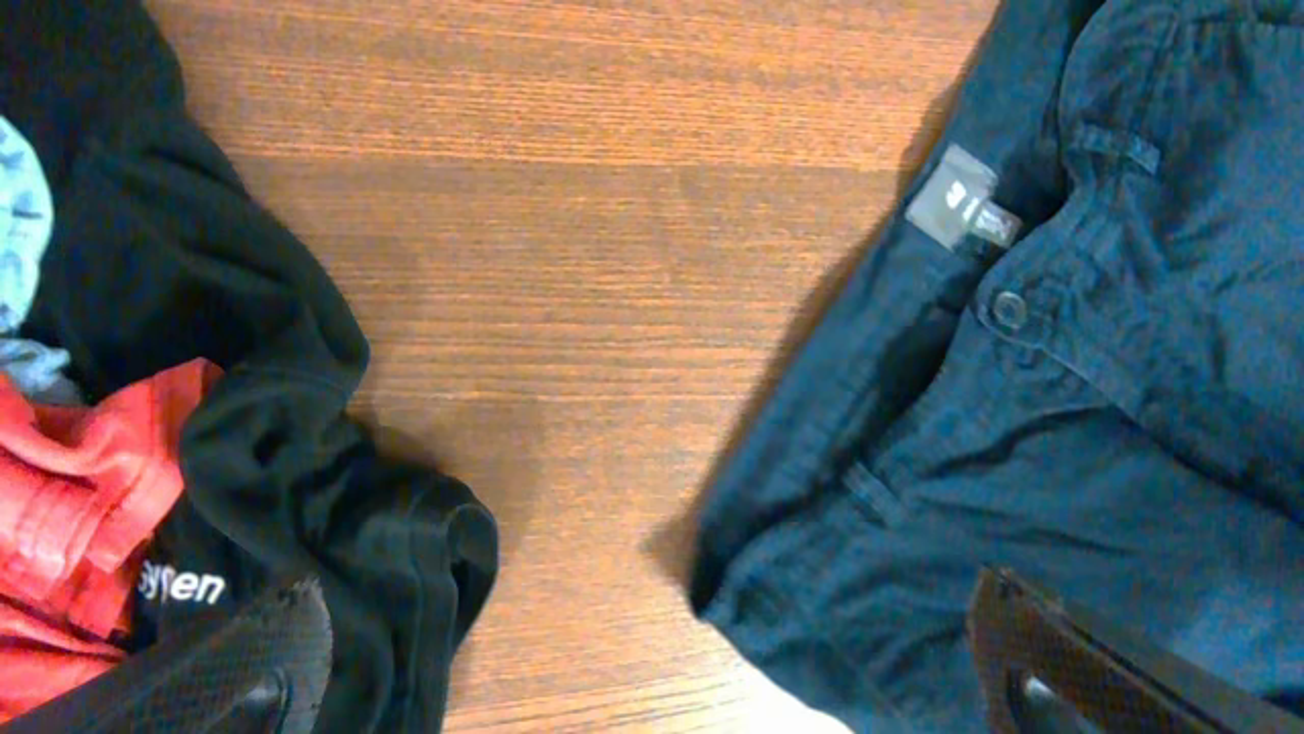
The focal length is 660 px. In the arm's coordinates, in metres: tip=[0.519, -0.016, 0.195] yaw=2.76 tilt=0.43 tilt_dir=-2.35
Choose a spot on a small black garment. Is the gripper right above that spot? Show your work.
Small black garment: pixel (184, 282)
Going straight down, the gripper lands at: (573, 415)
Error right in the picture ~ -0.145 m
Error up in the picture ~ 0.054 m
Picture right, in the arm's axes = (cos(yaw), sin(yaw)) = (cos(2.76), sin(2.76)) = (-0.928, 0.372)
Picture up, in the arm's axes = (-sin(yaw), cos(yaw)) = (-0.372, -0.928)
Move = error right * picture right + error up * picture up = -0.145 * (-0.928, 0.372) + 0.054 * (-0.372, -0.928) = (0.114, -0.104) m
New position = tip + move = (0.519, -0.016) + (0.114, -0.104) = (0.633, -0.120) m
Length of the move = sqrt(0.114**2 + (-0.104)**2) = 0.154 m
Lined up (within 0.02 m)? 0.154 >= 0.02, so no
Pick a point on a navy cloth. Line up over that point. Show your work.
Navy cloth: pixel (1029, 418)
Going straight down, the gripper lands at: (573, 415)
Error right in the picture ~ 0.221 m
Error up in the picture ~ -0.003 m
Picture right, in the arm's axes = (cos(yaw), sin(yaw)) = (cos(2.76), sin(2.76)) = (-0.928, 0.372)
Picture up, in the arm's axes = (-sin(yaw), cos(yaw)) = (-0.372, -0.928)
Move = error right * picture right + error up * picture up = 0.221 * (-0.928, 0.372) + (-0.003) * (-0.372, -0.928) = (-0.204, 0.085) m
New position = tip + move = (0.519, -0.016) + (-0.204, 0.085) = (0.315, 0.069) m
Length of the move = sqrt((-0.204)**2 + 0.085**2) = 0.221 m
Lined up before moving (within 0.02 m)? 0.221 >= 0.02, so no
